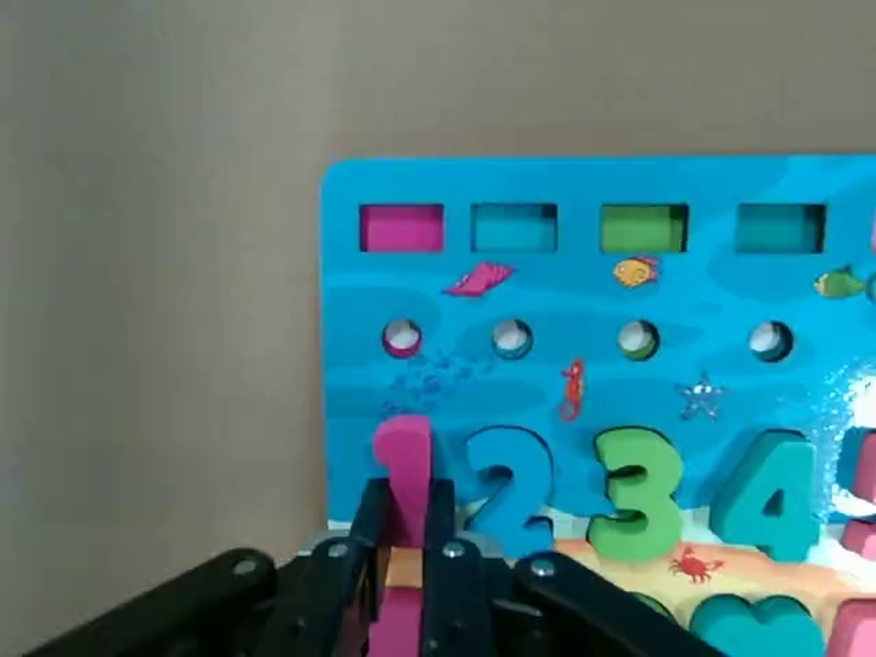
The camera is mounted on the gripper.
Width-wise, the pink square near (390, 229) comes in at 1.3 cm.
Measured along its longest side, the pink square near (390, 229) is about 2.5 cm.
As far as I can tell, the early education toy board is 16.0 cm from the camera.
The pink square near (390, 229) is at a depth of 15.9 cm.
